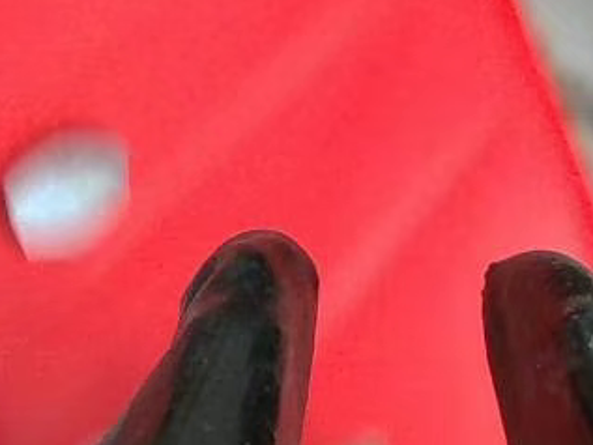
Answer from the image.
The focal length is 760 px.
1. State how much farther from the camera pixel (x=135, y=148) is than pixel (x=229, y=275). In millimetres, please. A rough figure will do. Leave out the unit.
114
2. How far is pixel (x=47, y=200) located from pixel (x=53, y=307), in millimetres? A rough figure will do. Leave out the unit.
29
3. Distance of pixel (x=275, y=436) relative to pixel (x=135, y=51), in millimetres? A rough figure will do. Leave out the unit.
166
